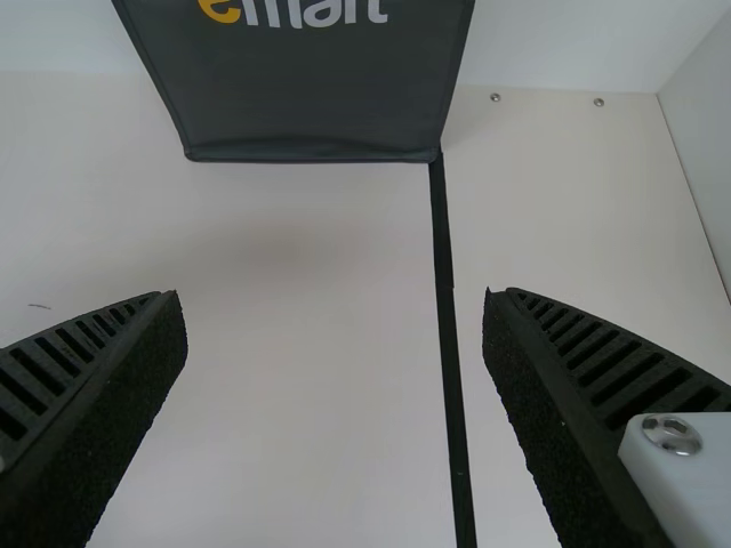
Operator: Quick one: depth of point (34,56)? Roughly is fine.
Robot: 55 cm
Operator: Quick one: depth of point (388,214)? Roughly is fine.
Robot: 51 cm
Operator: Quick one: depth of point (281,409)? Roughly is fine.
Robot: 41 cm
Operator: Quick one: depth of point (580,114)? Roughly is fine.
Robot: 58 cm
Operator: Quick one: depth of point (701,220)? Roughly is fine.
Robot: 52 cm
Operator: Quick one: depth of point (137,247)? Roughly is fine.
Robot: 48 cm
